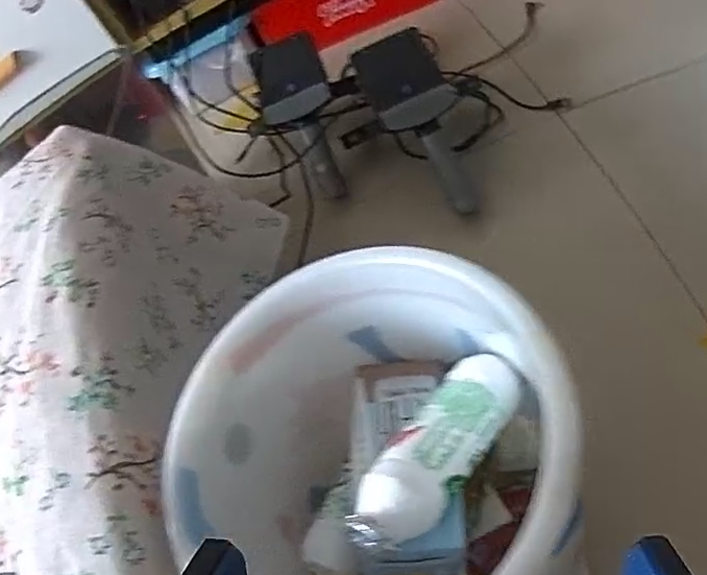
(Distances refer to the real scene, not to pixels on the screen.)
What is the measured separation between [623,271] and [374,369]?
34.6cm

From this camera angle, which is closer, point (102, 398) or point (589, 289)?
point (102, 398)

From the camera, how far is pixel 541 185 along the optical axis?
0.684 metres

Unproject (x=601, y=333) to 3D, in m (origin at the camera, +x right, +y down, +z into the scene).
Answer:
(0.230, 0.040, 0.566)

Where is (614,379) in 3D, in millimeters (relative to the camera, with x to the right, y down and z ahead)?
(233, 79, 538)

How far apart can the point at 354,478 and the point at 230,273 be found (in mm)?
267

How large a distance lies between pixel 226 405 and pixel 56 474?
9.7 centimetres

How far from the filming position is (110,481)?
0.930 feet

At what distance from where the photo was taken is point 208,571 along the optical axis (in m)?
0.099

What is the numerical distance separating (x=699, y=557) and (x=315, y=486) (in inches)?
12.54

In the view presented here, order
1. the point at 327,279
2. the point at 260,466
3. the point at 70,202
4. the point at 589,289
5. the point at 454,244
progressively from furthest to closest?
the point at 454,244 → the point at 589,289 → the point at 70,202 → the point at 260,466 → the point at 327,279

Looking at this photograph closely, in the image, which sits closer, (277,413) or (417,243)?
(277,413)

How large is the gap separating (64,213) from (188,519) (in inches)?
9.69

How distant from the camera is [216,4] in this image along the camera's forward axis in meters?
0.818

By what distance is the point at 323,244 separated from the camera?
0.751 meters

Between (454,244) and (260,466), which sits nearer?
(260,466)

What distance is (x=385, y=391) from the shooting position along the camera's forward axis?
35.1 cm

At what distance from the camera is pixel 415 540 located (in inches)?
11.13

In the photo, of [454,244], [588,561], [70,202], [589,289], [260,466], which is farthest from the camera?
[454,244]

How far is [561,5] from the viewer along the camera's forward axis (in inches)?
33.57

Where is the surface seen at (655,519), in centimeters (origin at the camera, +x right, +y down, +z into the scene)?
(24.6, 18.6, 45.9)

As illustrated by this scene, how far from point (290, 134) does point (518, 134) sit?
274mm

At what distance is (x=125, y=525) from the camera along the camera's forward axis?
26.8 cm
